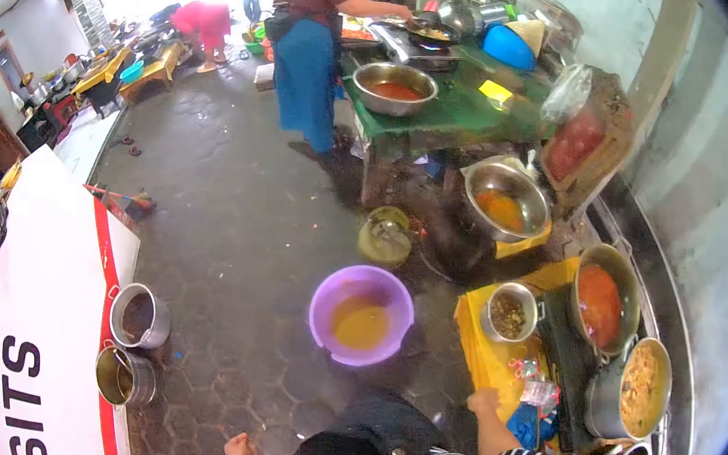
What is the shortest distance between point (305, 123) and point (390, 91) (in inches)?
26.01

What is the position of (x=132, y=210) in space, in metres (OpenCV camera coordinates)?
(-1.502, -0.121, 1.424)

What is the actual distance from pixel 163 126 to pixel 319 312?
218.4 centimetres

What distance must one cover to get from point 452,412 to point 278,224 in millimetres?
1332

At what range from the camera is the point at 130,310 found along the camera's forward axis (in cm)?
101.1

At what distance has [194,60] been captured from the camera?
2.369 m

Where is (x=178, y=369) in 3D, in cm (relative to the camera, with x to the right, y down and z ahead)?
(-85.8, 67.5, 102.1)

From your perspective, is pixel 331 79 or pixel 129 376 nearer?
pixel 129 376

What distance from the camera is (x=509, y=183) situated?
111.2cm

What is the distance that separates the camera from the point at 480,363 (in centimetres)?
95.8

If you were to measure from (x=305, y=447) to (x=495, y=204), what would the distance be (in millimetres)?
1190

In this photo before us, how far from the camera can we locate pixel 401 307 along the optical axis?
1.148 meters

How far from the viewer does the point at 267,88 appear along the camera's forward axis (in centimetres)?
205.1

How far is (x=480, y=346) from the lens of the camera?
0.978 meters

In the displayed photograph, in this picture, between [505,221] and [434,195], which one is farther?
[434,195]

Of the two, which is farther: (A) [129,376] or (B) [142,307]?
(B) [142,307]

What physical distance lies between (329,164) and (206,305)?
1111 millimetres

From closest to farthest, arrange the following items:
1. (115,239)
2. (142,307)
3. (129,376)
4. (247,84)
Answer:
(129,376) → (142,307) → (115,239) → (247,84)

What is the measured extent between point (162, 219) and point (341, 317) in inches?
53.05

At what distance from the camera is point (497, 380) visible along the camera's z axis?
0.876m

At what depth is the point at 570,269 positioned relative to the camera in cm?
110.3

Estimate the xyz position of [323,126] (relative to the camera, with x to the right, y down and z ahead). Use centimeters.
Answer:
(-22.8, -58.4, 156.9)

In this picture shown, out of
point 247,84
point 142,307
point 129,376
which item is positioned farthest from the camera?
point 247,84
